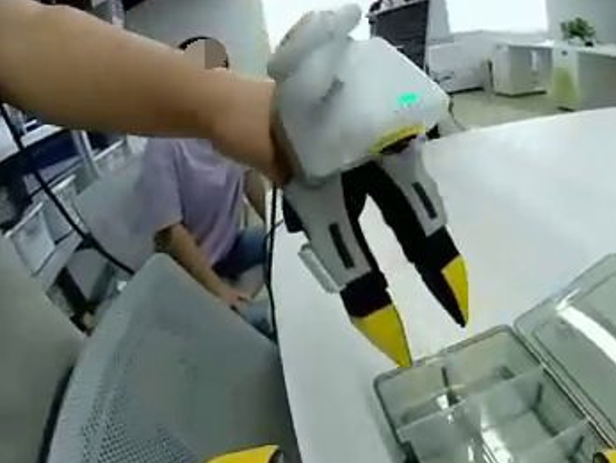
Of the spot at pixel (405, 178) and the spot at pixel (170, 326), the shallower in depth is the spot at pixel (405, 178).
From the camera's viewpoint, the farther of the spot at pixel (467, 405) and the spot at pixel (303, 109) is the spot at pixel (467, 405).
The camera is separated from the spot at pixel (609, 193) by 44.4 centimeters.
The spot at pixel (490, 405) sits 21.7 centimeters from the camera.
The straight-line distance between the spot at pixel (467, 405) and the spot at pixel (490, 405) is 2.4 centimeters.
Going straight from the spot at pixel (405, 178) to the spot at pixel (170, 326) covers 23.1 centimeters.
